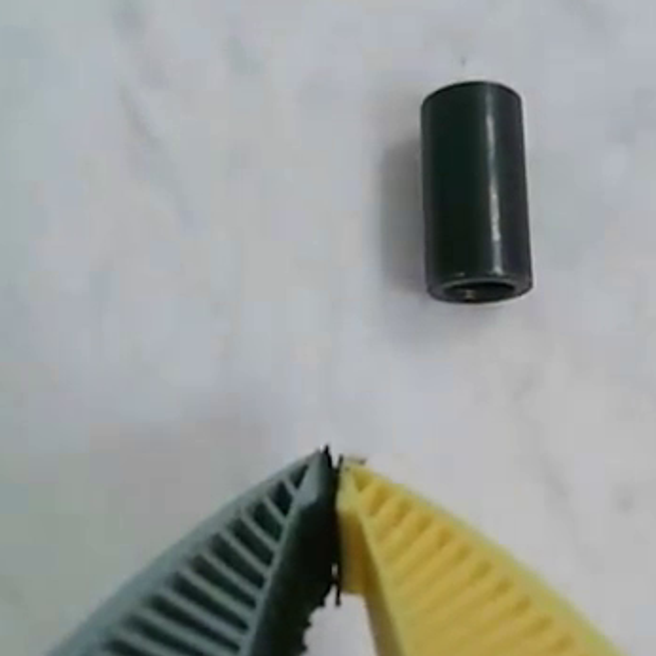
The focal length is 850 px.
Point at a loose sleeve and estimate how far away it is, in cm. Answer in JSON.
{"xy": [473, 192], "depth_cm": 14.4}
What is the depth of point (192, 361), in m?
0.156
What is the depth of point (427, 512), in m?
0.110
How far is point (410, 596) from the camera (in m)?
0.096
